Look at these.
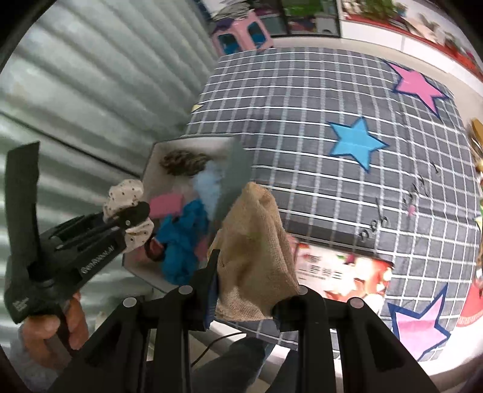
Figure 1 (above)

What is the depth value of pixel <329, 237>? 290 mm
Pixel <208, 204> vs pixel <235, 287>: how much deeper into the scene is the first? 242 mm
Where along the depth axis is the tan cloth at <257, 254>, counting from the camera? 92 mm
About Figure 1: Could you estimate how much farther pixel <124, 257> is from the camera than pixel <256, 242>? 227 mm
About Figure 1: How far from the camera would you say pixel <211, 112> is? 445 mm
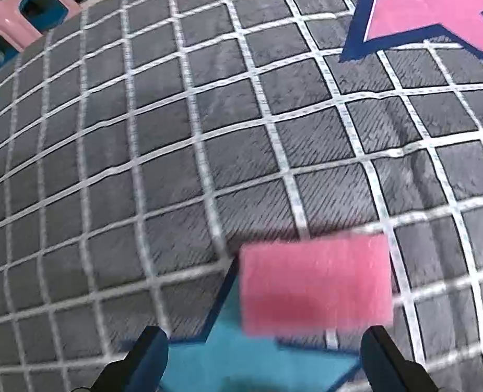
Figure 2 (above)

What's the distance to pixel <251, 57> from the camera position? 199 mm
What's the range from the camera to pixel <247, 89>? 192 mm
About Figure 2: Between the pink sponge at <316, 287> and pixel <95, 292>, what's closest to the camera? the pink sponge at <316, 287>
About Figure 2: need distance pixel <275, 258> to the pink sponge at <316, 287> 23 mm
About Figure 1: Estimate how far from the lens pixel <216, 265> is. 103 mm
